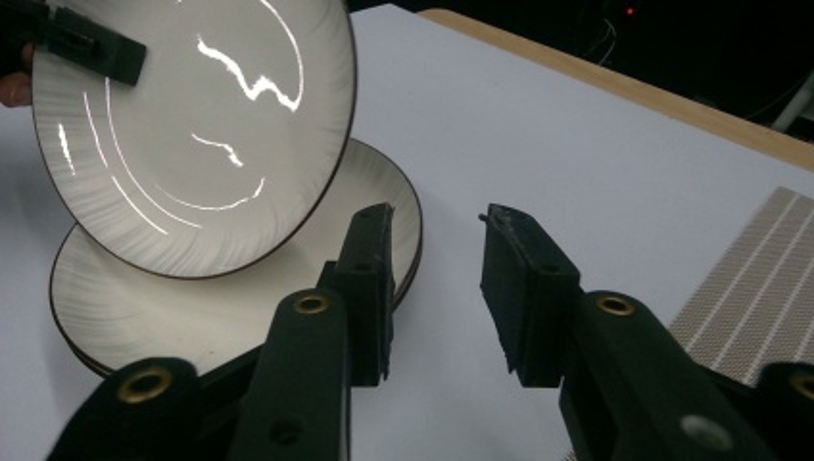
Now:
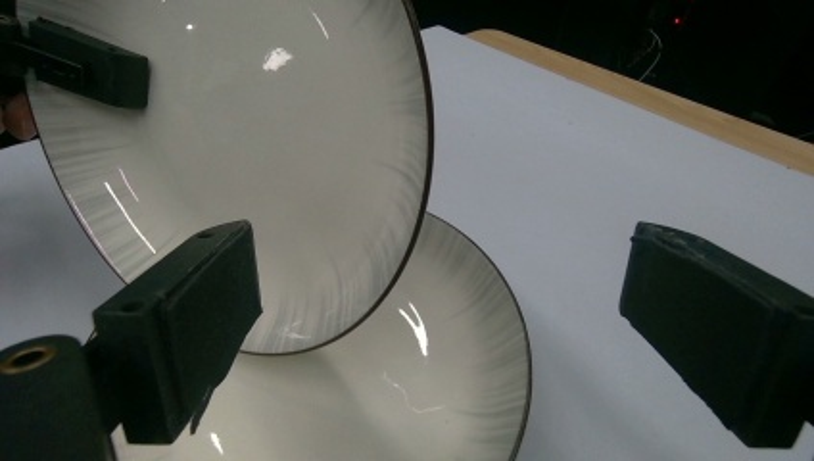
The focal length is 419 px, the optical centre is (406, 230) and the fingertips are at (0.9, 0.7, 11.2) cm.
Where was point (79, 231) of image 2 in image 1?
[48, 182]
